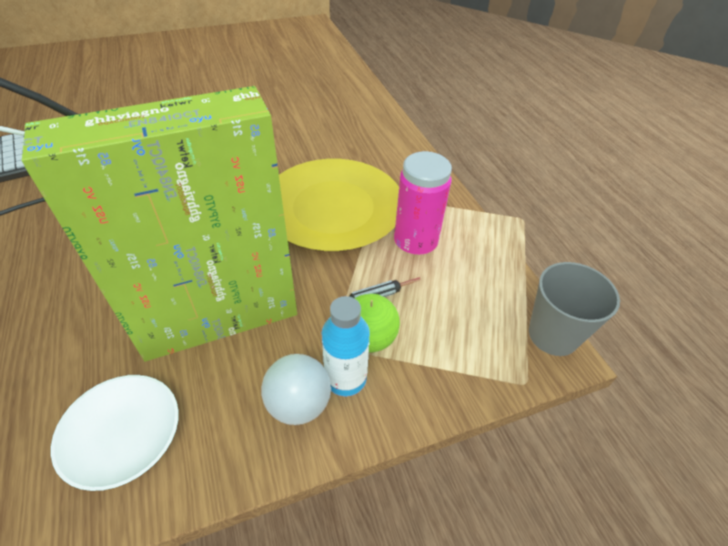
Question: Tell me the distance between the box seen at (172,213) and the ball seen at (296,389). Report lengths in centimetres. Tell me briefly.
Answer: Just about 20.6cm.

Question: What's the depth of point (402,507) in this frame? Report lengths in centimetres. Tell me briefly.
Answer: 103.2cm, roughly.

Question: For this image, determine the depth of the box seen at (172,213). Report lengths in centimetres. Tell me briefly.
Answer: 43.3cm.

Question: Say the depth of the ball seen at (296,389). Report lengths in centimetres. Tell me briefly.
Answer: 47.0cm.

Question: depth from camera for point (291,358)
Report lengths in centimetres. Tell me briefly.
Answer: About 49.4cm.

Question: I'm trying to figure out if point (429,187) or the plate seen at (338,204) is closer to the camera. Which? Answer in a sentence.
Answer: Point (429,187) is nearer the lens.

